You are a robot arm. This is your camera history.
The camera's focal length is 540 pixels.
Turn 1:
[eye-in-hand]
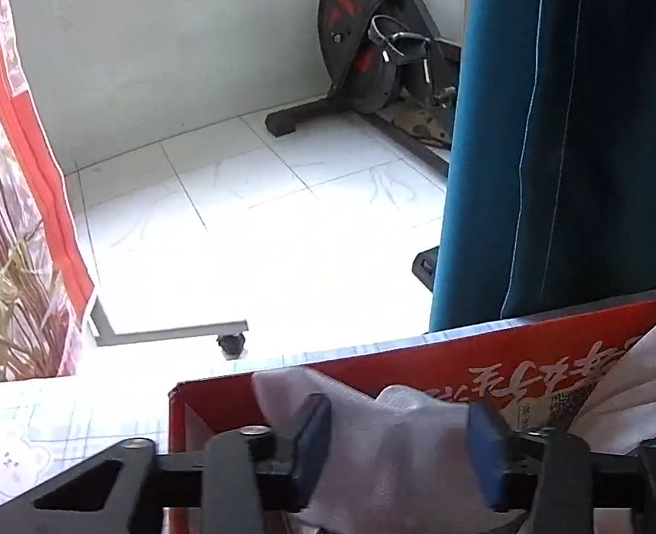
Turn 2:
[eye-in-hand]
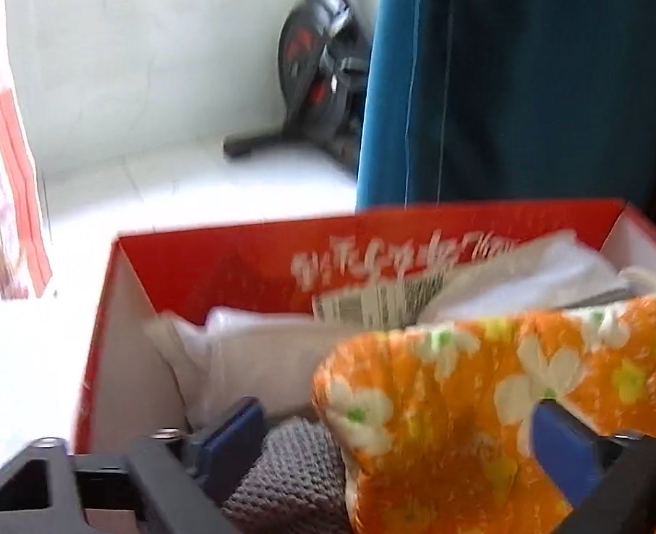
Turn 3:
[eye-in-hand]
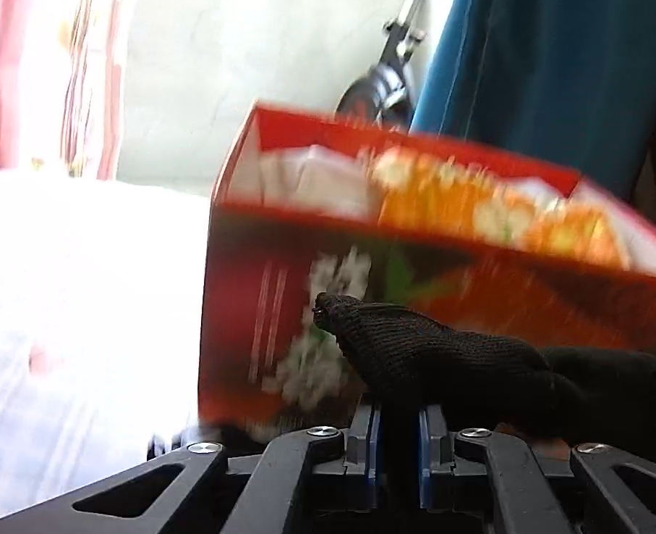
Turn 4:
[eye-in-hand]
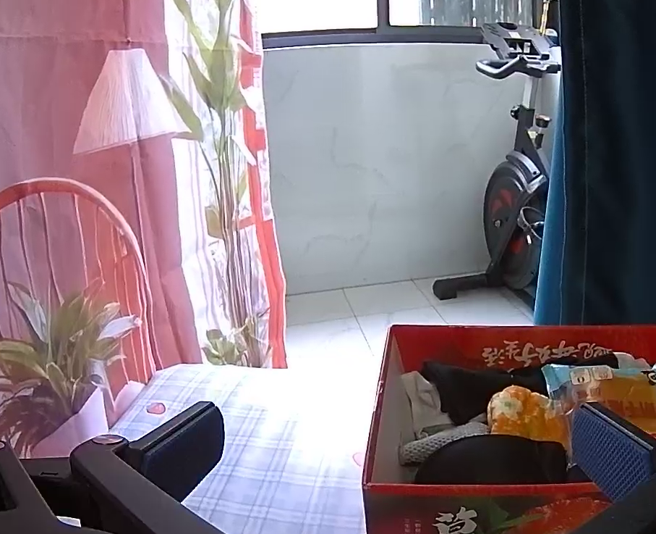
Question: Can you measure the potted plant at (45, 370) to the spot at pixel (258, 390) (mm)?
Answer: That's roughly 273 millimeters.

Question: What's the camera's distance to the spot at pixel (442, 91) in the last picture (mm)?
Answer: I'd say 2120 millimeters.

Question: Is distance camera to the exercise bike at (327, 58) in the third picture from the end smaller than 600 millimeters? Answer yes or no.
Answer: no

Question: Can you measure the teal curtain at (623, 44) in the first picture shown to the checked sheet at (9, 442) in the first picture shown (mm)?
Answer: I get 487 millimeters.

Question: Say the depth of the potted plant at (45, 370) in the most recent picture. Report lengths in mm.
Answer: Roughly 508 millimeters from the viewpoint.

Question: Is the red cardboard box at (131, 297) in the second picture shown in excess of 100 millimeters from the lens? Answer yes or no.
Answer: yes

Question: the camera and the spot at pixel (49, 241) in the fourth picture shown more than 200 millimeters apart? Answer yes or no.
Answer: yes

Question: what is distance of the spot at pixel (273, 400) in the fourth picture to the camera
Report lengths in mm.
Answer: Somewhere near 652 millimeters.

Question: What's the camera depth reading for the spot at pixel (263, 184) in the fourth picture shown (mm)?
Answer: The spot at pixel (263, 184) in the fourth picture shown sits about 1139 millimeters away.

